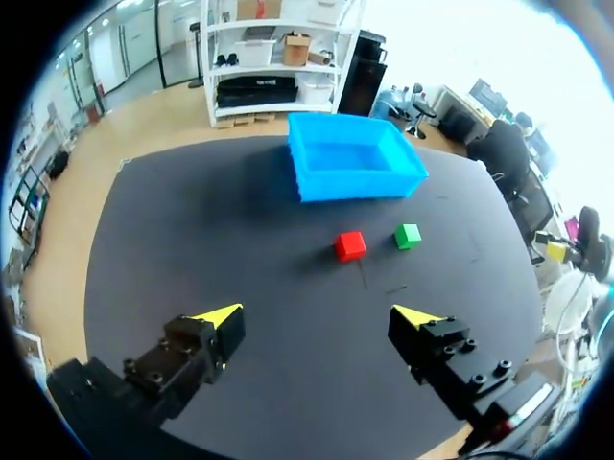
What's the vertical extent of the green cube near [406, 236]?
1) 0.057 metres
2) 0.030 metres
2
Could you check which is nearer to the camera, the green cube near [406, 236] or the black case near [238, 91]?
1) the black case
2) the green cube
2
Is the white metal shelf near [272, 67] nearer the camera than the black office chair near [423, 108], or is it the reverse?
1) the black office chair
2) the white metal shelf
2
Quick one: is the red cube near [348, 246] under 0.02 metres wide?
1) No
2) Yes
1
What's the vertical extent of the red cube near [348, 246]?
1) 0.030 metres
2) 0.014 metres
1
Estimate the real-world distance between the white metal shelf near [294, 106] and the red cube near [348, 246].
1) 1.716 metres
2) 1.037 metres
1
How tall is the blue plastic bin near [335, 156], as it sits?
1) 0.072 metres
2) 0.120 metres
1
